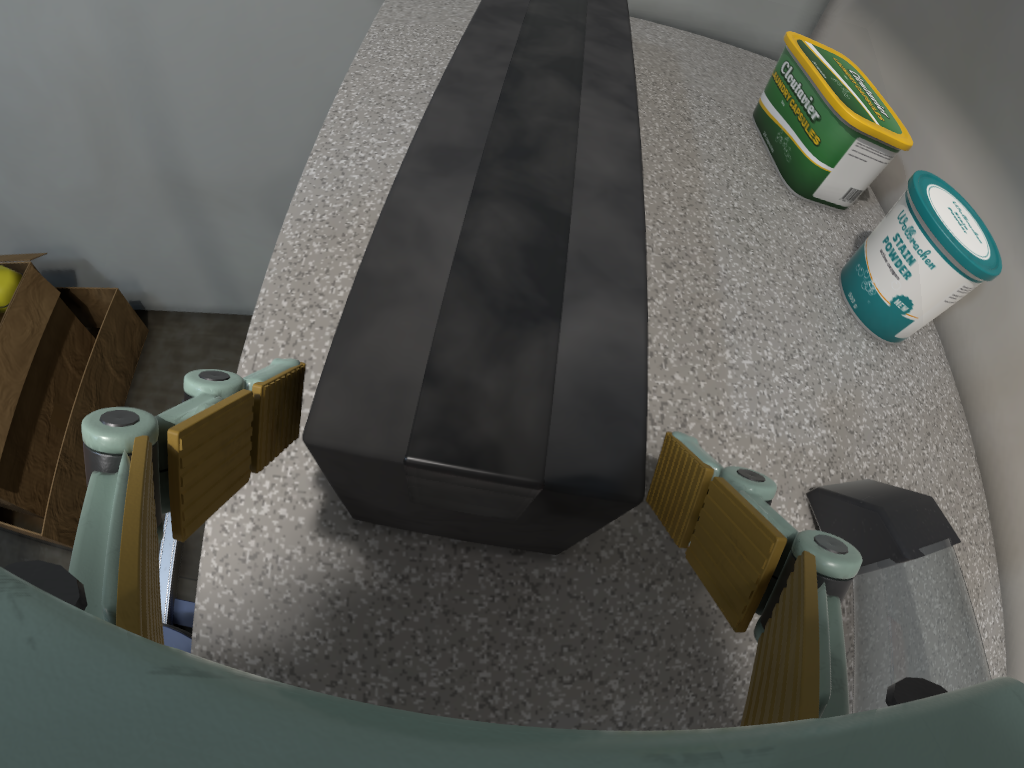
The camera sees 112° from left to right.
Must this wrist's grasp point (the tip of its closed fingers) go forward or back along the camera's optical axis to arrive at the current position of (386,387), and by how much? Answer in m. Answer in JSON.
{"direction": "back", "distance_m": 0.028}

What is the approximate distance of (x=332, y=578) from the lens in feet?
0.829

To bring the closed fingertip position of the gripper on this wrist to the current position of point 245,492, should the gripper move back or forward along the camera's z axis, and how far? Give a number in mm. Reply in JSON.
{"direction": "forward", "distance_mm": 66}

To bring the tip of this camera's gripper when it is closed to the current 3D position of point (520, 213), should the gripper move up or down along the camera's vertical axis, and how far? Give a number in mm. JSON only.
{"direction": "up", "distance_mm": 95}

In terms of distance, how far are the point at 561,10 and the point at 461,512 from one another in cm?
35.4

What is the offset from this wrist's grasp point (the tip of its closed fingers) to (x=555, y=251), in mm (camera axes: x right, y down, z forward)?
(29, -77, 9)

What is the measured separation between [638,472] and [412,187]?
5.85 inches

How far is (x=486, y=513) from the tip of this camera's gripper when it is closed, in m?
0.029

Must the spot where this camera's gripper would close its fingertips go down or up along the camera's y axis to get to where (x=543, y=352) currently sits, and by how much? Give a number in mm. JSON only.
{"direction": "up", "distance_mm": 34}

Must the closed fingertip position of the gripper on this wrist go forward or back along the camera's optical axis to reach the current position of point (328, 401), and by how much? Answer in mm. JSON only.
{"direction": "back", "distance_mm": 33}

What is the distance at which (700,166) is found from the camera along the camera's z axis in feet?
1.489

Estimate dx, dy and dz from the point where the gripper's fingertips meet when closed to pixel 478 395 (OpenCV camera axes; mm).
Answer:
(1, -19, -24)

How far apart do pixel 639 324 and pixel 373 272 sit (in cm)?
10.3

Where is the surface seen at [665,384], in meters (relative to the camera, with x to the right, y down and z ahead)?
(0.101, 0.000, 0.336)

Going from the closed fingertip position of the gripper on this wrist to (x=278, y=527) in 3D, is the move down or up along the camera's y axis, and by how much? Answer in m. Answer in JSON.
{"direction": "down", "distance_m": 0.055}

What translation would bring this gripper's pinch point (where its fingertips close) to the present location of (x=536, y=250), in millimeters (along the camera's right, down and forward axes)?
(22, -77, 8)

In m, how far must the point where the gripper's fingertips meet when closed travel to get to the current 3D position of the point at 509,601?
0.112

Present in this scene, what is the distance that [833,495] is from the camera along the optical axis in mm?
286

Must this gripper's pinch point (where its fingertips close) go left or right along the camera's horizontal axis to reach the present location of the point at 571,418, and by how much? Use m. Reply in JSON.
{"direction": "right", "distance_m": 0.032}

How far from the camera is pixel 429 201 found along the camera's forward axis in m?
0.210
